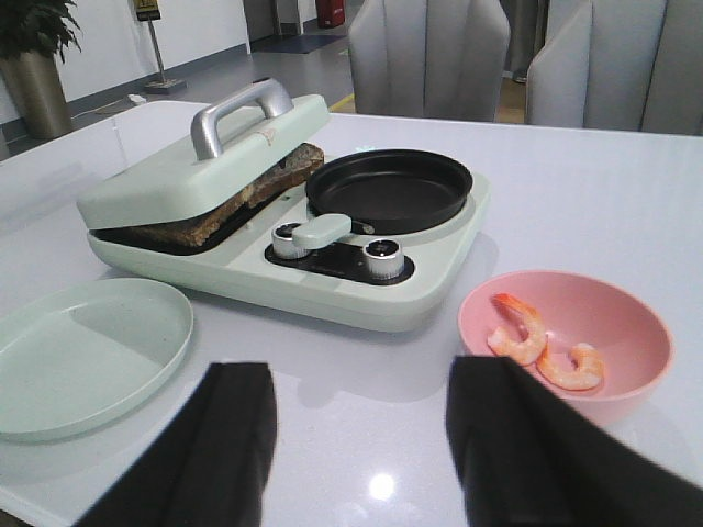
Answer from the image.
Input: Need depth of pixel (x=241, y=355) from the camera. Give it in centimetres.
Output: About 44.4 centimetres
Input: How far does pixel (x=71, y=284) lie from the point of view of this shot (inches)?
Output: About 22.0 inches
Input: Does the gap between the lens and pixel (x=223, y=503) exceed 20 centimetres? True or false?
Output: False
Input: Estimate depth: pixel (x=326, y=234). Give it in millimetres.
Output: About 413 millimetres
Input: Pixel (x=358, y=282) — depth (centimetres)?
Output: About 42.0 centimetres
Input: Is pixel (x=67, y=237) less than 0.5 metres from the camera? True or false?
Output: False
